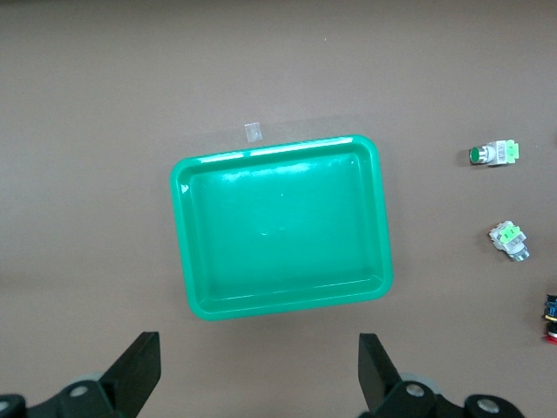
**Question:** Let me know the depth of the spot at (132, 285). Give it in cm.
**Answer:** 58.2cm.

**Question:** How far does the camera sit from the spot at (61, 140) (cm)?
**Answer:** 56.6cm.

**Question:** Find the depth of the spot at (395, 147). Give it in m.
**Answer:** 0.558m.

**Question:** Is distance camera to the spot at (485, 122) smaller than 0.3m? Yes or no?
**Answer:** No.

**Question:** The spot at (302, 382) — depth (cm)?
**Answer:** 58.9cm.

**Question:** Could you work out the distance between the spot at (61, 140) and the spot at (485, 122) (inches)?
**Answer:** 27.8in.

